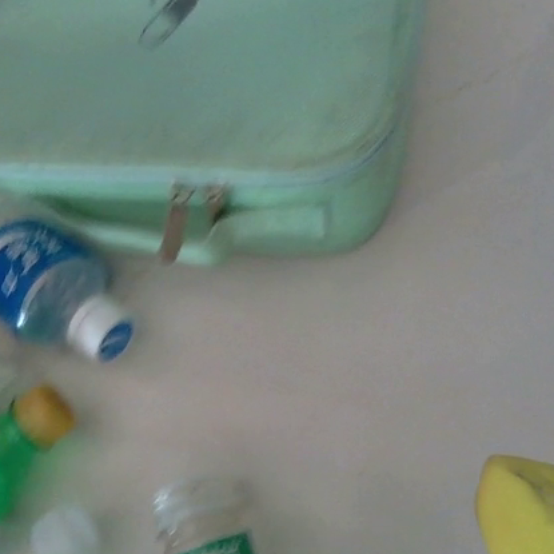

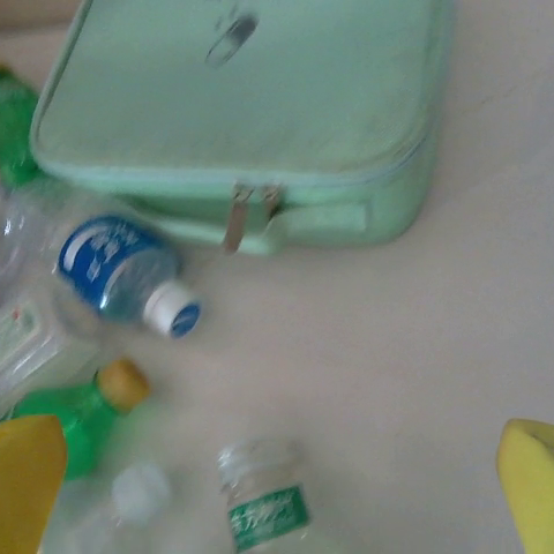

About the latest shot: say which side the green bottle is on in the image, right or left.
left
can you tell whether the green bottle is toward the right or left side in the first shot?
left
